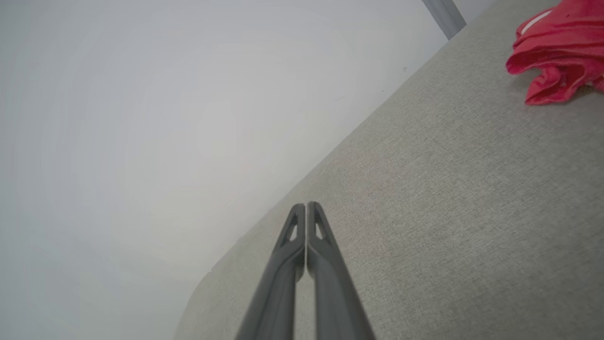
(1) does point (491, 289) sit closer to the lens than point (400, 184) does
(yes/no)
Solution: yes
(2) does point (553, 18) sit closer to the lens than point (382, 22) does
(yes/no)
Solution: yes
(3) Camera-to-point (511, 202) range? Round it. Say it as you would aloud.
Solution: sixteen centimetres
